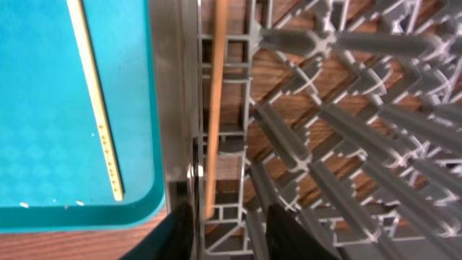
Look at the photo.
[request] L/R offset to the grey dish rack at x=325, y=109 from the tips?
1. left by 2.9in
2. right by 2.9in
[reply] 2
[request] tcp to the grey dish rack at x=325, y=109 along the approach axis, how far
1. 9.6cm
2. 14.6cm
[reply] 1
